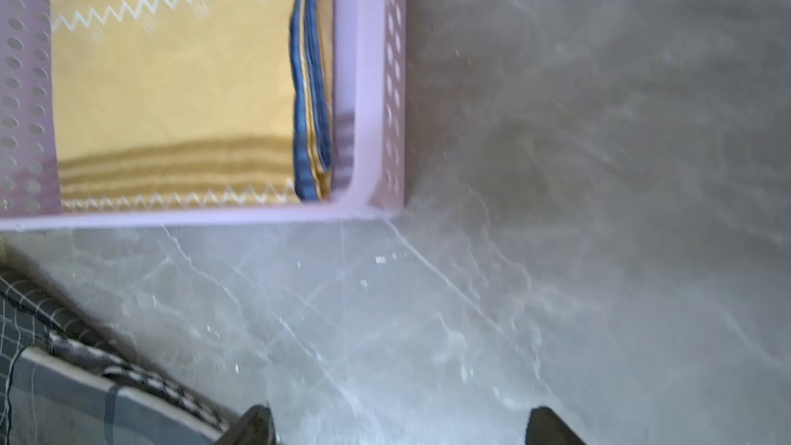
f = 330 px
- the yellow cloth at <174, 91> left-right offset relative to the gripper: 0.157 meters left
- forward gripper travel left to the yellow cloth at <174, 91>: 0.189 meters
